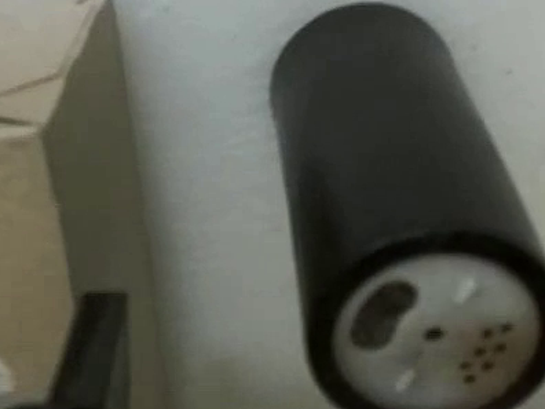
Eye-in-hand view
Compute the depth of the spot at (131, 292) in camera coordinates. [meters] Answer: 0.213 m
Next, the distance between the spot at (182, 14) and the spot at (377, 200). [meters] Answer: 0.084 m
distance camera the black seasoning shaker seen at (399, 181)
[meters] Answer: 0.154 m
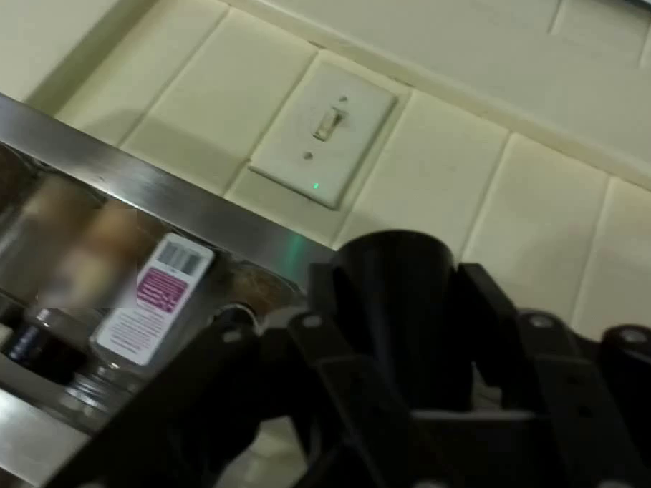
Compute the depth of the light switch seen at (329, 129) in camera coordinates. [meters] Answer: 0.387 m
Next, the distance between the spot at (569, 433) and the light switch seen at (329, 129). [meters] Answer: 0.326 m
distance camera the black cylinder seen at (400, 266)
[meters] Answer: 0.156 m
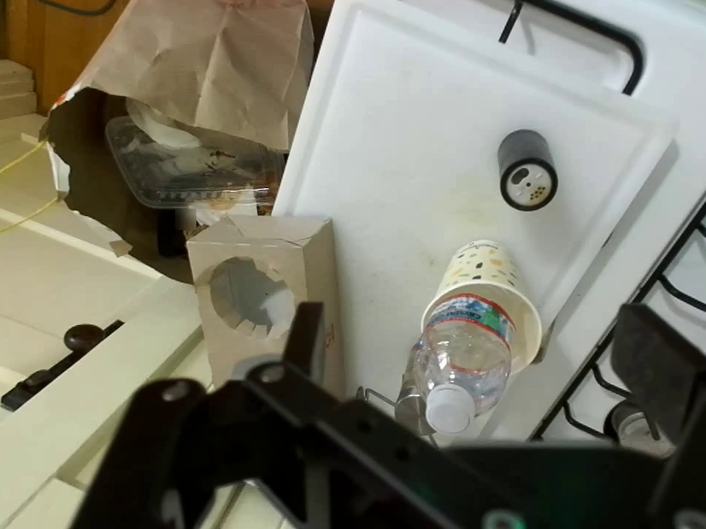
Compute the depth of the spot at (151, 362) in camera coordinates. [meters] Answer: 0.726 m
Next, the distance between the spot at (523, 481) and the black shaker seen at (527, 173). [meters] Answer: 0.306 m
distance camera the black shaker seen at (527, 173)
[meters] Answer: 0.362 m
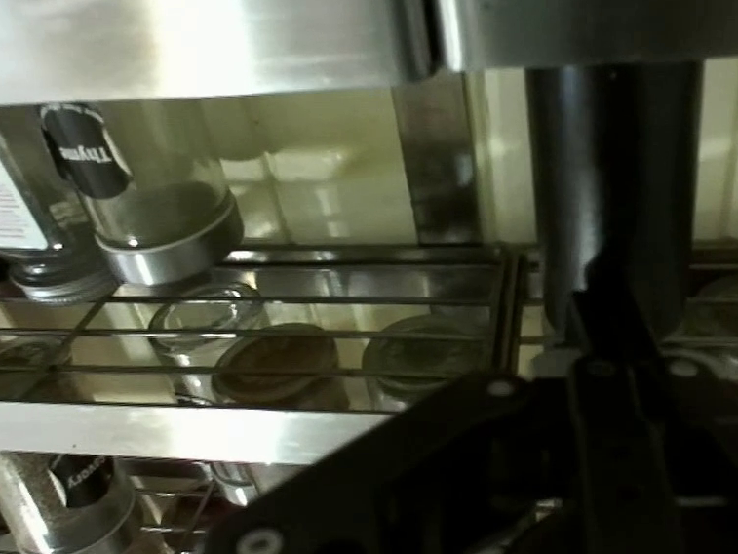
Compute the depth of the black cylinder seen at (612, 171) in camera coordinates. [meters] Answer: 0.146 m
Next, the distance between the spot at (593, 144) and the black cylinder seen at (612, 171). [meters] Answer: 0.007 m
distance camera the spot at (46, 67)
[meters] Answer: 0.162 m
